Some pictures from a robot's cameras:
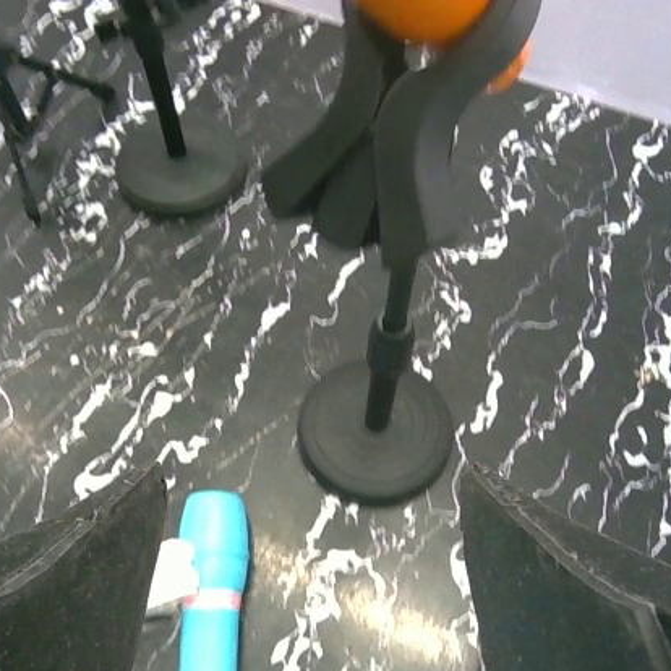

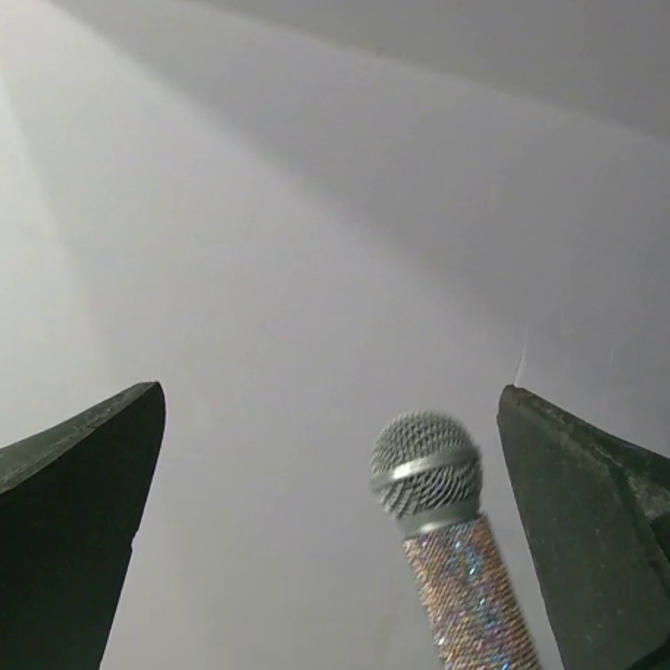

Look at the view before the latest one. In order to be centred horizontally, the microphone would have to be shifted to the right.
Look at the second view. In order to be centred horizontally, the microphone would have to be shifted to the left.
